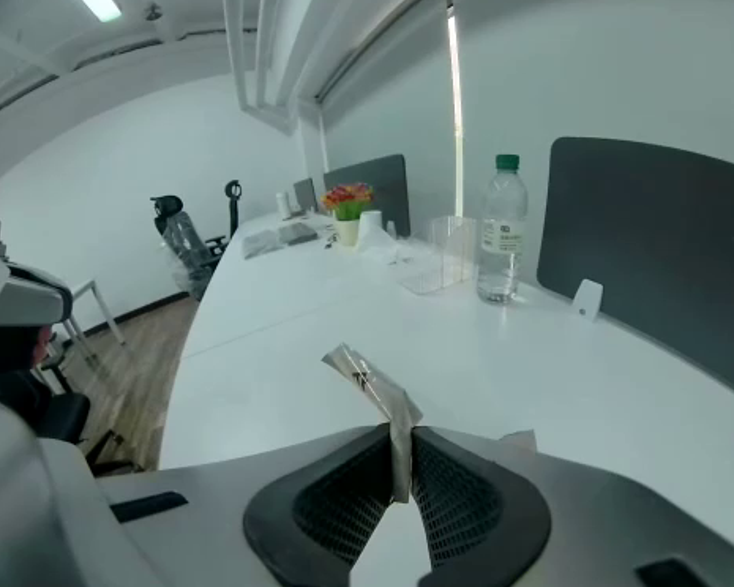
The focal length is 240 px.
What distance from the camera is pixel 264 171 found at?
103.70 inches

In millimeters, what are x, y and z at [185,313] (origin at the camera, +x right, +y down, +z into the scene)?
(-2040, 188, 2415)

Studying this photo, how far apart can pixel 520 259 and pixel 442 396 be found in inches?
9.21

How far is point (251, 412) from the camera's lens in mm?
233

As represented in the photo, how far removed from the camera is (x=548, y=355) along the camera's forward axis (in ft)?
0.737

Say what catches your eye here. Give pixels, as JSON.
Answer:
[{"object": "small crumpled wrapper", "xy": [368, 381]}]

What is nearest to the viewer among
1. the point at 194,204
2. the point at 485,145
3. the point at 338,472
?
the point at 338,472

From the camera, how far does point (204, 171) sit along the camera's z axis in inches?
93.39

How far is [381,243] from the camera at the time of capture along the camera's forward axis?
2.171ft

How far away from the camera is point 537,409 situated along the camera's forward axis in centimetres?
17.2

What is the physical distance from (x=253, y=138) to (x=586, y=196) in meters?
3.219

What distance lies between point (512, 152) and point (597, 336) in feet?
1.960

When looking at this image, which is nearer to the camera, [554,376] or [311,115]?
[554,376]

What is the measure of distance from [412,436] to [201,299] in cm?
199.2

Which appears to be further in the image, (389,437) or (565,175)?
(565,175)

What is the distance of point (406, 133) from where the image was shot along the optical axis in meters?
0.998

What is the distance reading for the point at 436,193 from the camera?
3.086 feet

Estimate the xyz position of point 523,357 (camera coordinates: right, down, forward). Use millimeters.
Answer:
(179, 73, 233)
